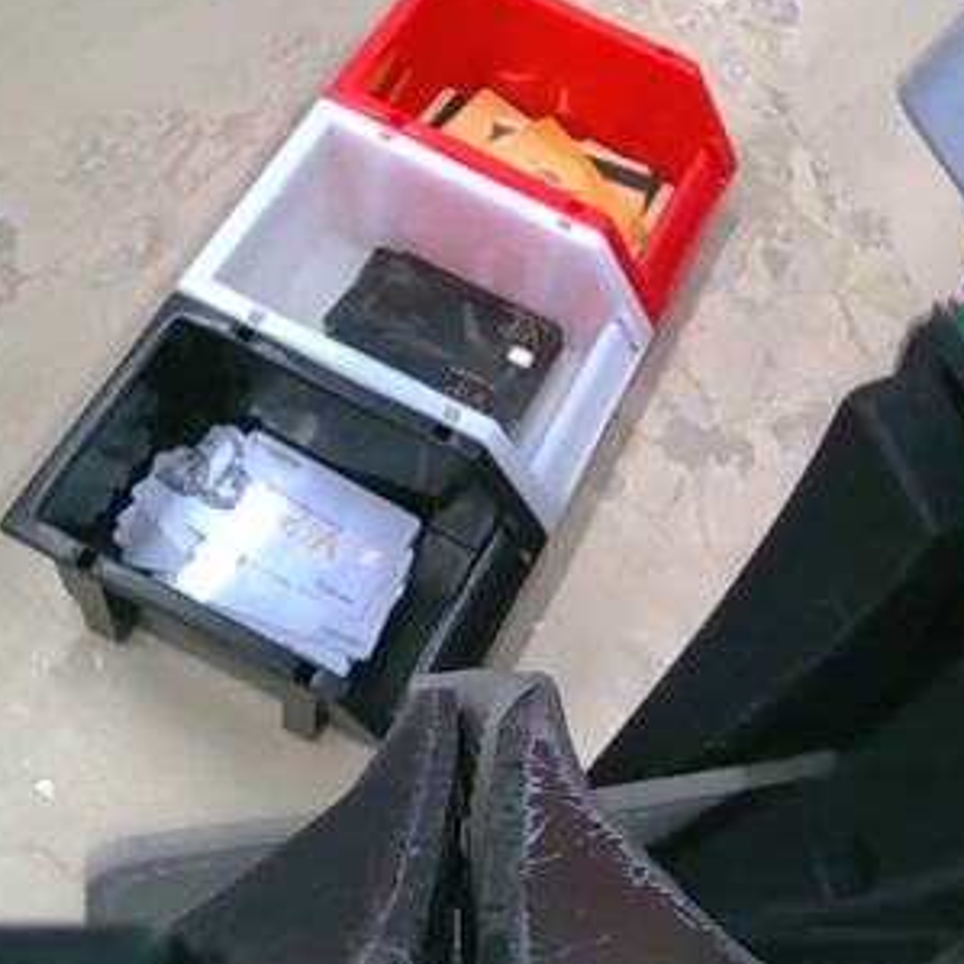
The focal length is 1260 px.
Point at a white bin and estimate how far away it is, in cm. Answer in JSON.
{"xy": [346, 191], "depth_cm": 58.5}
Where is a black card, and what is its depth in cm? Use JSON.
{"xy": [411, 317], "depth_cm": 59.0}
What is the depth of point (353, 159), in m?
0.568
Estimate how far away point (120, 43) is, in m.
0.647
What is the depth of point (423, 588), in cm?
53.7
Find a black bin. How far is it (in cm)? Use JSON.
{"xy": [198, 375], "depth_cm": 53.9}
